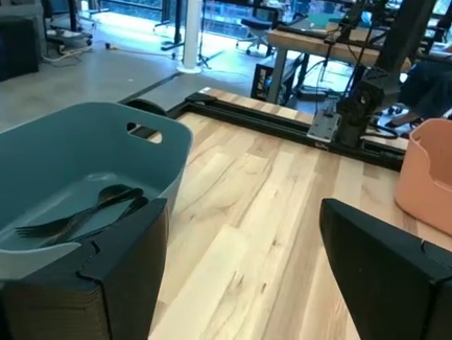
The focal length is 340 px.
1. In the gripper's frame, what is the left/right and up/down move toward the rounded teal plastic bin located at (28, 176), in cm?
24.1 centimetres left, 11.2 centimetres down
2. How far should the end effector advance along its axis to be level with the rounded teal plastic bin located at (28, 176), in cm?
28.5 centimetres
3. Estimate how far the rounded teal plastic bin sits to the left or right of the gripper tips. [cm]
24.1 centimetres left
